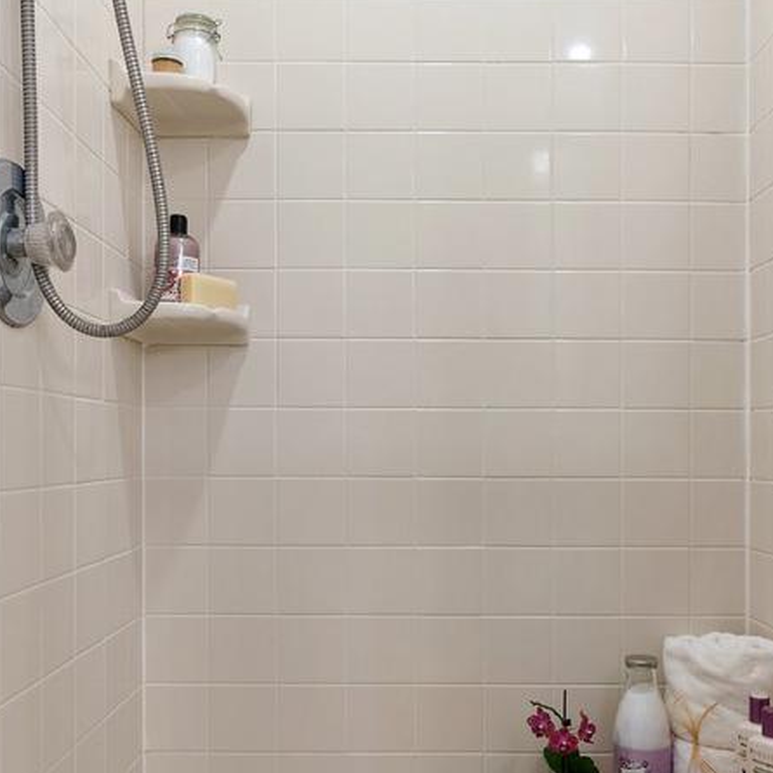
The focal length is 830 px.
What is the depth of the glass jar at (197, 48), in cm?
127.7
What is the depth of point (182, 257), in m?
1.24
